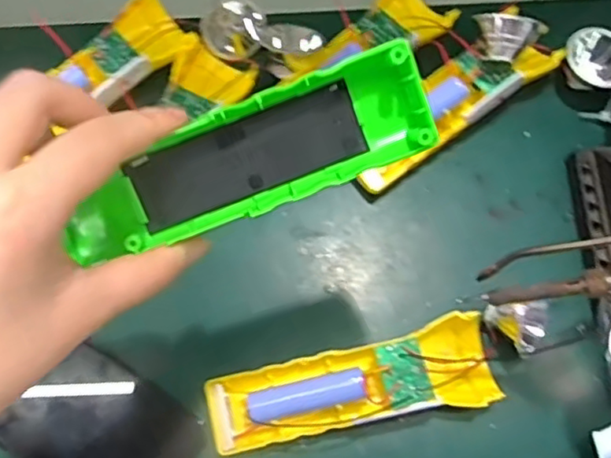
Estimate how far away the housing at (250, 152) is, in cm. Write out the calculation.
Endpoints: (65, 229), (423, 89)
Real size ≈ 14.9 cm
Size in pixels = √((423 - 65)² + (229 - 89)²) = 384 px
Focal length ≈ 630 px
Distance = focal length · real size / size in pixels = 630 · 14.9 / 384 = 24.4 cm
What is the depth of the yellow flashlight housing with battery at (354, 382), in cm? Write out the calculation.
Endpoints: (208, 410), (486, 358)
Real size ≈ 16.5 cm
Size in pixels = √((486 - 208)² + (410 - 358)²) = 283 px
Distance = focal length · real size / size in pixels = 630 · 16.5 / 283 = 36.7 cm
